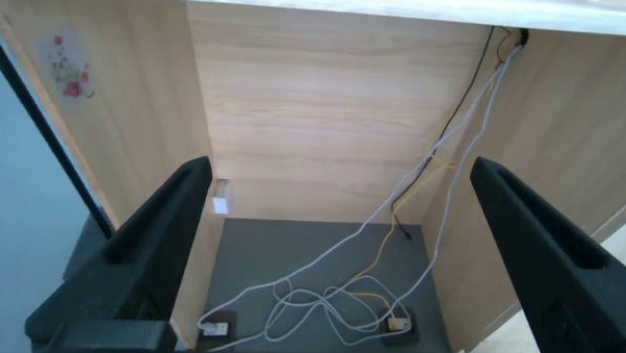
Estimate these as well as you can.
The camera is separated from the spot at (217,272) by 112.5 centimetres.
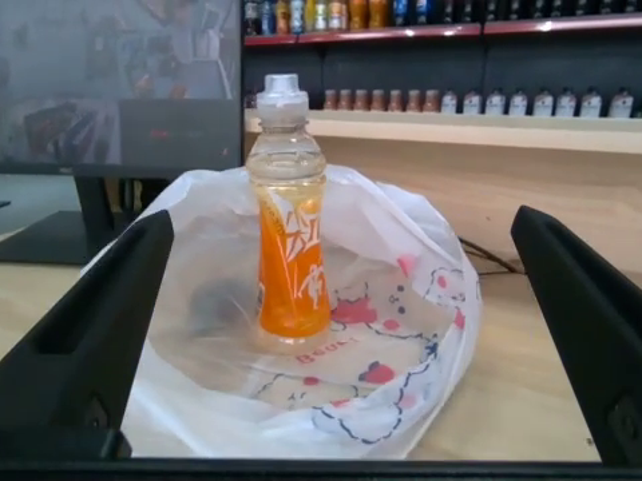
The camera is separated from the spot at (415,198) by 42.7 centimetres.
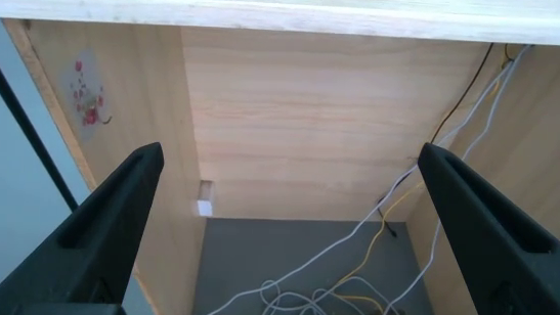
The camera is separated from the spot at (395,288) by 108.4 centimetres.
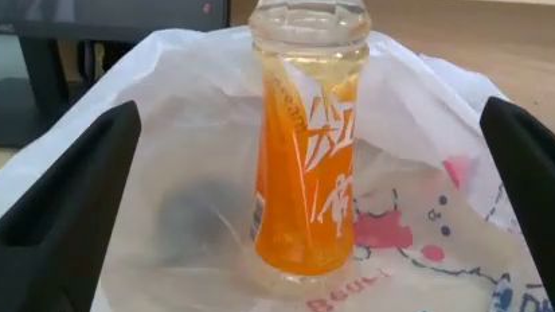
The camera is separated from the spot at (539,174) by 9.5 centimetres.
